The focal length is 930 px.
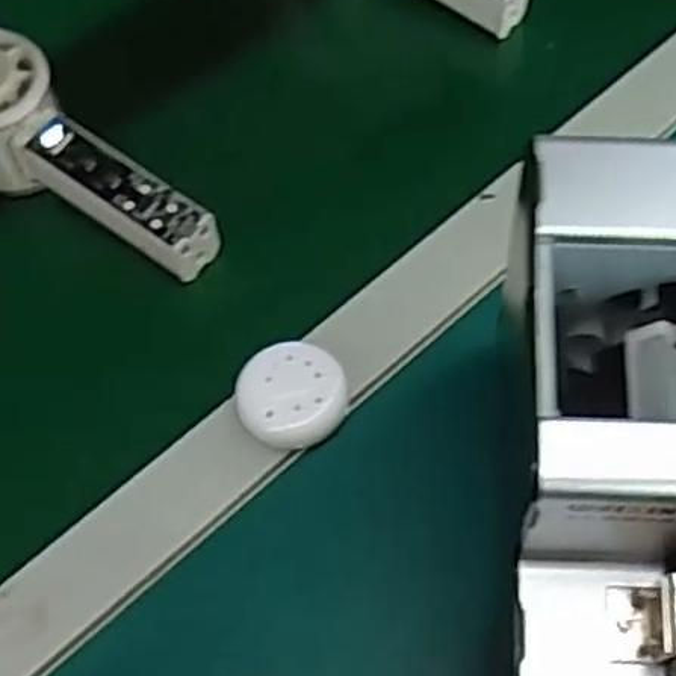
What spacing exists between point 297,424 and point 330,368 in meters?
0.030

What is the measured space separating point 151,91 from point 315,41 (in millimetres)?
100

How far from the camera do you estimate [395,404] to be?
415 millimetres

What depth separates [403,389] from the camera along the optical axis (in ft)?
1.375

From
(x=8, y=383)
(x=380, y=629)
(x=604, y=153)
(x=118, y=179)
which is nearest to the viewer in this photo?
(x=604, y=153)

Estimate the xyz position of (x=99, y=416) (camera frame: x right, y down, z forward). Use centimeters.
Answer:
(-13.7, 4.7, 56.0)

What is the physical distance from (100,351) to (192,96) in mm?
153

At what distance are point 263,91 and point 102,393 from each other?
0.196m

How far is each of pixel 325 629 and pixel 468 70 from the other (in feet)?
1.103

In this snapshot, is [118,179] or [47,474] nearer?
[118,179]

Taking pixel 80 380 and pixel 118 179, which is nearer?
pixel 118 179

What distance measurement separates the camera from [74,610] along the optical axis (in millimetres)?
386

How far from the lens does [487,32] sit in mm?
546

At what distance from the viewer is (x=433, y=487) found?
390 mm

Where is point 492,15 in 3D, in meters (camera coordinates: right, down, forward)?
(0.087, -0.178, 0.532)

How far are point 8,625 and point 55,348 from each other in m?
0.204

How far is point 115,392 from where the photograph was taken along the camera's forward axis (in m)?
0.558

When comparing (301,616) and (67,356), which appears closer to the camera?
(301,616)

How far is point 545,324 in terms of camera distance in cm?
27.8

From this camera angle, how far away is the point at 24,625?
15.10 inches

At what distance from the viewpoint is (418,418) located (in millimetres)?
408

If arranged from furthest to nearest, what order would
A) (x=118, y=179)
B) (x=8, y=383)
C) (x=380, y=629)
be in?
(x=8, y=383) > (x=118, y=179) > (x=380, y=629)

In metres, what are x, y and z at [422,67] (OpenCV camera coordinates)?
(0.051, -0.156, 0.557)
